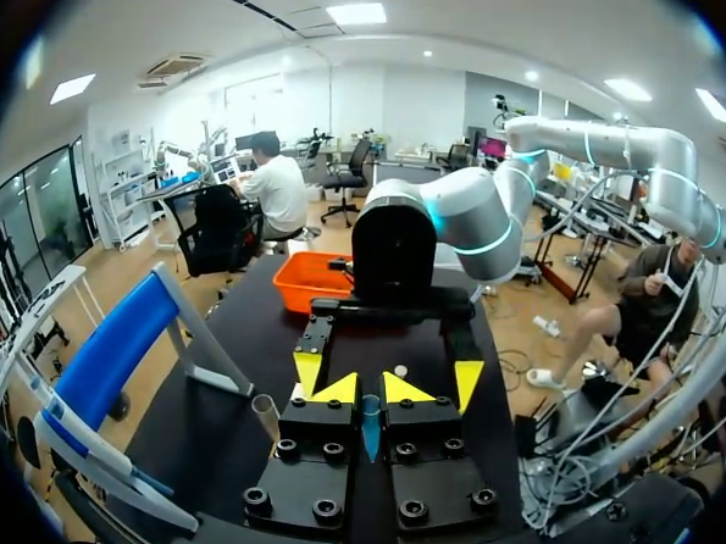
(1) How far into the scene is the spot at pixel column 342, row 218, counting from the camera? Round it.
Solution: The spot at pixel column 342, row 218 sits about 3.2 m away.
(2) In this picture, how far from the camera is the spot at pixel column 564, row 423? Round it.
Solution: It's about 0.7 m away.
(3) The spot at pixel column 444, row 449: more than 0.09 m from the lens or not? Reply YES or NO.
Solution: NO
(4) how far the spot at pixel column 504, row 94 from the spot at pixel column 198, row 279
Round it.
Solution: About 5.9 m.
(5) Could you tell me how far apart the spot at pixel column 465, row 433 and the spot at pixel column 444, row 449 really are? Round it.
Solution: My estimate is 0.4 m.
